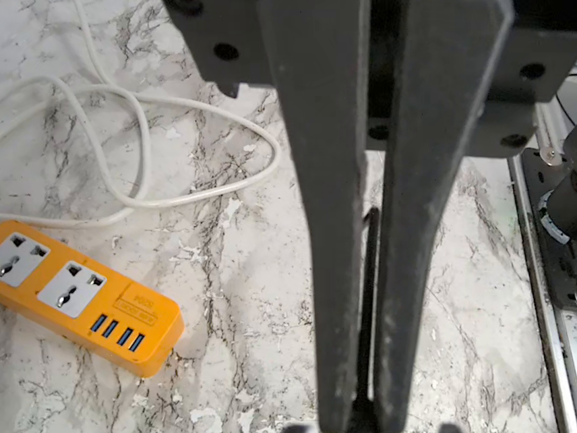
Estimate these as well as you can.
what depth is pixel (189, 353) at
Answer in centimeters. Around 38.6 cm.
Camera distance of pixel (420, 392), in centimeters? Its depth is about 37.7 cm.
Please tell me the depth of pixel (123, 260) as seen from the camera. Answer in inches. It's 16.6 in away.
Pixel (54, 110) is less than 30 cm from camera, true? No
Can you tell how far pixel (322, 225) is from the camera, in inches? About 3.0 in.
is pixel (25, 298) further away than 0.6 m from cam No
